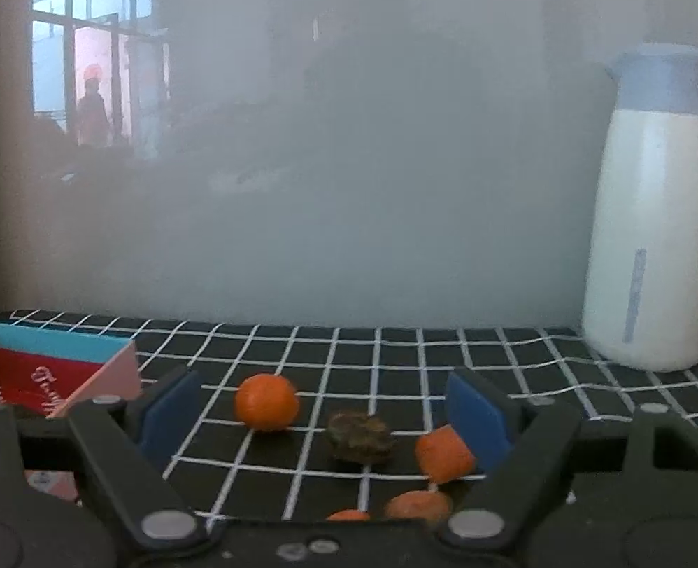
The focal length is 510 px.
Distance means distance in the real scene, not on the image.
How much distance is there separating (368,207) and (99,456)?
0.440 m

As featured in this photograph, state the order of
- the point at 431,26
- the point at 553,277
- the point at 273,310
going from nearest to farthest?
the point at 431,26 < the point at 553,277 < the point at 273,310

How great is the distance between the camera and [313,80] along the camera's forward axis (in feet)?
1.535

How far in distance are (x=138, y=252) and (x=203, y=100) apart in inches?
7.03

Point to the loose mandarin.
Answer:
[266, 402]

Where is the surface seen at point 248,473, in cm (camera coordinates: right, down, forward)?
(-5.8, 11.2, 28.8)

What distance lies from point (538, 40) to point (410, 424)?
36.4 centimetres

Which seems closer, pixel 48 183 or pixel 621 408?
pixel 621 408

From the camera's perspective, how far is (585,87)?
44.1cm

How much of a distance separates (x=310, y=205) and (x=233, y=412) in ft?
0.741

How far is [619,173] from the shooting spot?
373mm

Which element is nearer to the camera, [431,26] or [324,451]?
[324,451]

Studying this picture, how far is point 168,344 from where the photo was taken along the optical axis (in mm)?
459

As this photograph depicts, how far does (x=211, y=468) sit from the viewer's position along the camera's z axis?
291 mm

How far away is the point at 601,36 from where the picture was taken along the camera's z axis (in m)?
0.425

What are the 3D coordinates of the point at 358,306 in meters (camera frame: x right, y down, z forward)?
(0.009, 0.022, 0.520)

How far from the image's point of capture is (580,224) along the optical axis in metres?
0.475

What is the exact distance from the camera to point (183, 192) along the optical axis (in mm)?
511
